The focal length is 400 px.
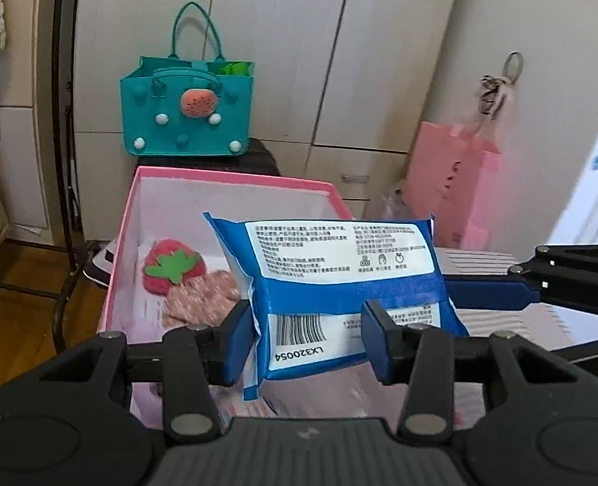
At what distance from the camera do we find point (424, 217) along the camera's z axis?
3.447ft

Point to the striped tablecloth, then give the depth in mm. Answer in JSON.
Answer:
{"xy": [488, 259], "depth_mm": 586}

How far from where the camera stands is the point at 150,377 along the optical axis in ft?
0.30

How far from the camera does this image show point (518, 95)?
800mm

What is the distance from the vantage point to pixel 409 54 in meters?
1.07

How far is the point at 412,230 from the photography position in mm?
196

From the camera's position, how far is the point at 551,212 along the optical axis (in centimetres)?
70.9

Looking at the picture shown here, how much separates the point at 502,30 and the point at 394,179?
0.64 metres

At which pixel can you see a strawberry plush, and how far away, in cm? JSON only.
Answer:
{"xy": [171, 267], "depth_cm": 37.1}

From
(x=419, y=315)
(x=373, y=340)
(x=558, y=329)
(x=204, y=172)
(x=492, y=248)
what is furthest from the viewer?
(x=492, y=248)

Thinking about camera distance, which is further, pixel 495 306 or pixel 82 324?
pixel 82 324

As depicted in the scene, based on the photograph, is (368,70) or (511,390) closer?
(511,390)

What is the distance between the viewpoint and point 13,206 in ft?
3.76

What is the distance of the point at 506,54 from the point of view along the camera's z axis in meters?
0.83

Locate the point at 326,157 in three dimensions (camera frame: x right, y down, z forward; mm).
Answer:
(86, -267, 1223)

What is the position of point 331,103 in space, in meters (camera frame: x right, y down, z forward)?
(0.095, -0.407, 1.113)

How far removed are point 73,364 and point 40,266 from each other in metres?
1.37

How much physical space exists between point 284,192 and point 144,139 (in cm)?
58.2

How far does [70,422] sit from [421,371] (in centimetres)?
7.1
